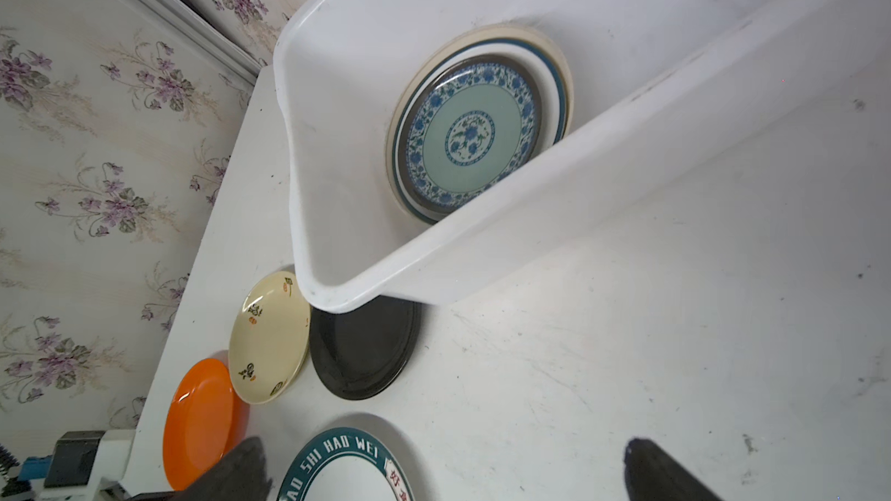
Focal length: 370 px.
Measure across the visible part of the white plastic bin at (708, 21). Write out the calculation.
Real size ≈ 39.9 cm
Opposite edges: (286, 122), (848, 75)
Size in the image = √((848 − 286)² + (122 − 75)²) = 564 px
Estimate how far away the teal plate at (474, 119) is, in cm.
33.8
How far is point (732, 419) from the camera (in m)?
0.231
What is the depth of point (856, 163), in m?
0.236
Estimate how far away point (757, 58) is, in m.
0.155
